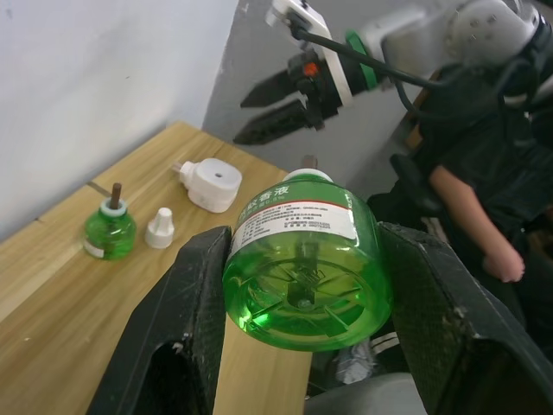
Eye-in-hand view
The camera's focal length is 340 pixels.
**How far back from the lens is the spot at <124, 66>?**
about 37.8 cm

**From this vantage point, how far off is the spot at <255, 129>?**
about 32.1 cm

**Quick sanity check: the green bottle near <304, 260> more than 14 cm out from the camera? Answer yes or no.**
no

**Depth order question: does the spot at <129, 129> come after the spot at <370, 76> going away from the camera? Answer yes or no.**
yes

